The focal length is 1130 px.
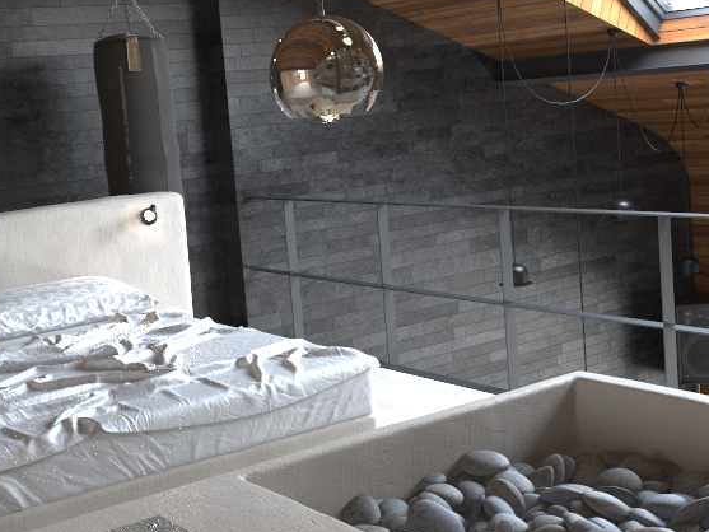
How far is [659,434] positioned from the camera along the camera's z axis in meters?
3.39

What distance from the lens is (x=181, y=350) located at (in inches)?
164

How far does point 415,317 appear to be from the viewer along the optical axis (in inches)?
329

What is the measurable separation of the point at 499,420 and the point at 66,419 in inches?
50.1

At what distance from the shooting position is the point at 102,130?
6.91 metres

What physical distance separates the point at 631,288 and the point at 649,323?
493cm

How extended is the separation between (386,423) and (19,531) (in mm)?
2403

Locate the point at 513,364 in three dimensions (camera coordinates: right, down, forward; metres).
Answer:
(0.78, 0.49, 5.69)

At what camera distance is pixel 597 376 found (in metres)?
3.60

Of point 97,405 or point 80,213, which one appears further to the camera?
point 80,213

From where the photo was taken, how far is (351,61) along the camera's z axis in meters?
1.38

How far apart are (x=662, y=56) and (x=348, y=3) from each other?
211cm

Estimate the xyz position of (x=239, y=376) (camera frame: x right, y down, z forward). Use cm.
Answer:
(-38, 36, 370)

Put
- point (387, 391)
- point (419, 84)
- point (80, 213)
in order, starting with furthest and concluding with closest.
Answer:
point (419, 84) → point (387, 391) → point (80, 213)

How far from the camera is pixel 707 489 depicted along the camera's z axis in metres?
2.98

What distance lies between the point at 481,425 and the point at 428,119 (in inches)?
203

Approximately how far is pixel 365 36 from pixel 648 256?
8.85 meters

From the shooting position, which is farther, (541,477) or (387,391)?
(387,391)

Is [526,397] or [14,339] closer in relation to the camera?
[526,397]

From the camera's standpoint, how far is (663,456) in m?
3.39

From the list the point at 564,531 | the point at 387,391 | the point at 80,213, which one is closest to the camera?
the point at 564,531

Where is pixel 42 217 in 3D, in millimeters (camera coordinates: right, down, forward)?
(-1447, -226, 5135)

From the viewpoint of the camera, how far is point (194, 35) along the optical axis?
728cm
